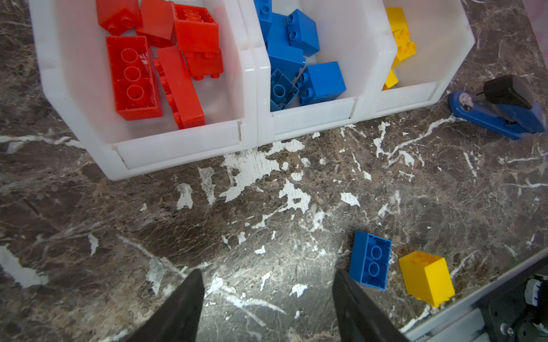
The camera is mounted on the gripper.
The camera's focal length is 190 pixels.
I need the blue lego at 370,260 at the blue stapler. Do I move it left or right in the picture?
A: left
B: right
B: right
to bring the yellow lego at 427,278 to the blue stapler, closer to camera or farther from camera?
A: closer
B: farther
B: farther
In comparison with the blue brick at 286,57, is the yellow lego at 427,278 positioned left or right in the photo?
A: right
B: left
A: right
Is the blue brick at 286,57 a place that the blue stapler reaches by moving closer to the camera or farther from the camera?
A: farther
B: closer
B: closer
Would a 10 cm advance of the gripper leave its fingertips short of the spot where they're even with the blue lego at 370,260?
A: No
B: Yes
A: No
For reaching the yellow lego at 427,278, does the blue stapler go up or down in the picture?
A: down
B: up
A: down
